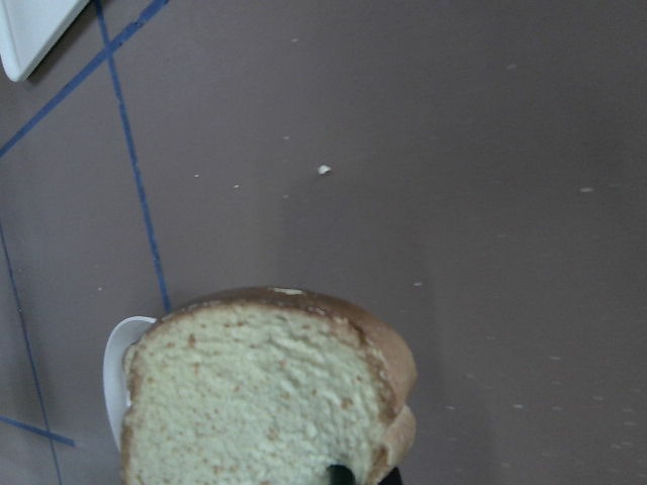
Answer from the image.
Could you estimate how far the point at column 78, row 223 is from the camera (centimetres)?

50.5 cm from the camera.

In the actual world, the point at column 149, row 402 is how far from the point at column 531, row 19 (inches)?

Close to 8.1 in.

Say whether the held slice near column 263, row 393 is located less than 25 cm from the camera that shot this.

yes

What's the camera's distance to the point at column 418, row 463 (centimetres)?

Its depth is about 26.7 cm.

